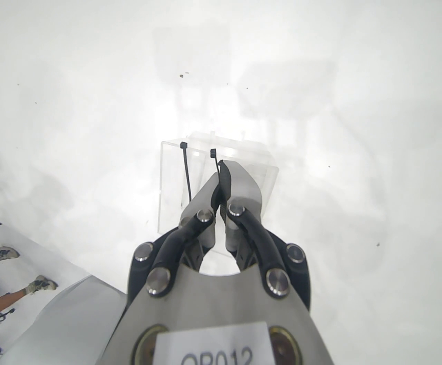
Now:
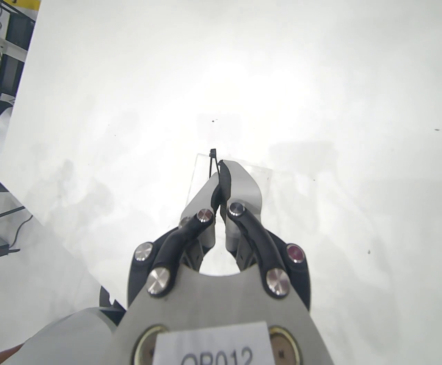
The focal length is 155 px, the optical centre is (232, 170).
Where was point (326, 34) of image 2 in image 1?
out of view
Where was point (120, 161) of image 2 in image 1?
[59, 143]
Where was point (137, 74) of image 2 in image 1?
out of view
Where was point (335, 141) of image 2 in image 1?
[373, 110]
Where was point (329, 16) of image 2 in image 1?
out of view
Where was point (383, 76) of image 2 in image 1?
out of view
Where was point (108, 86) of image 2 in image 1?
out of view
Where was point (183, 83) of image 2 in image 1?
out of view
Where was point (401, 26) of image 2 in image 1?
out of view
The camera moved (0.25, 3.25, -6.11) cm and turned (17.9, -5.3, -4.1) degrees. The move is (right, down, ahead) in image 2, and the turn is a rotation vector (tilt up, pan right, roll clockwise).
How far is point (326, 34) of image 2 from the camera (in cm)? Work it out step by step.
Match in image 1: out of view, so can't triangulate
Depth by eye ≈ 17.6 cm
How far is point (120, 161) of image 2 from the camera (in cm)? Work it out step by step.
Match in image 1: (59, 143)
Lens distortion: small
Corrected for the turn = (59, 143) rotated by (-17.9, 5.3, 4.1) degrees = (91, 181)
Parallax in x = 91 - 120 = -29 px
Pixels from centre = 91 - 232 = -141 px
Depth = (focal length · move right - pixels from centre · move ahead) / parallax = (155 · 0.25 - (-141) · (-6.11)) / (-29) = (38.75 - 861.51) / (-29) = -822.76 / (-29) = 28.4 cm
